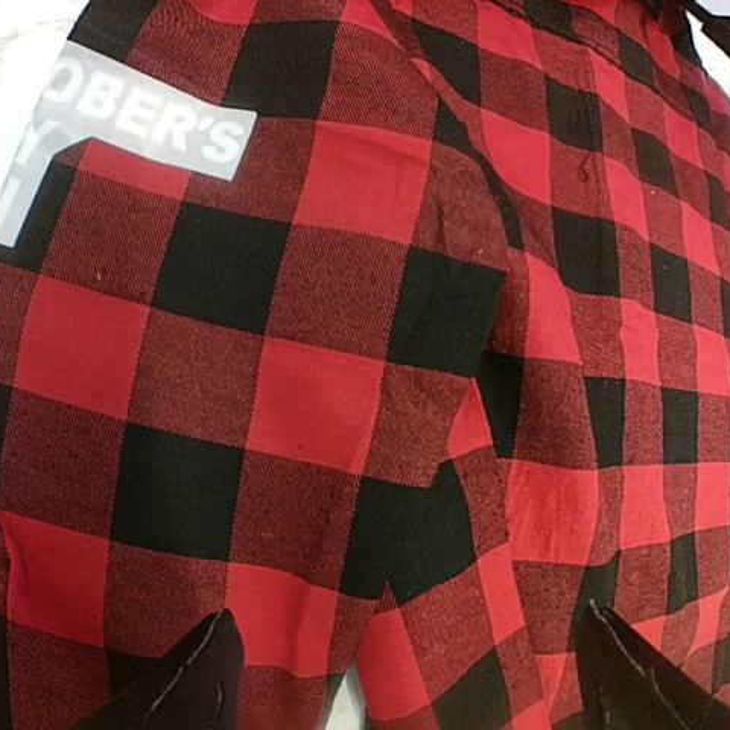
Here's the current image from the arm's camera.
As pictured, are the gripper fingers to the right or the left of the white lettering at [140, 107]? -> Right
The white lettering at [140, 107] is fixed in place; which horizontal direction should the shirt at [461, 373] be shifted to reach it? -> Left
For reaching the white lettering at [140, 107], does the shirt at [461, 373] go up or down in the picture? -> Up
Is a 6.4 centimeters forward movement of the gripper going to overshoot the shirt at [461, 373] with the fingertips? -> Nope
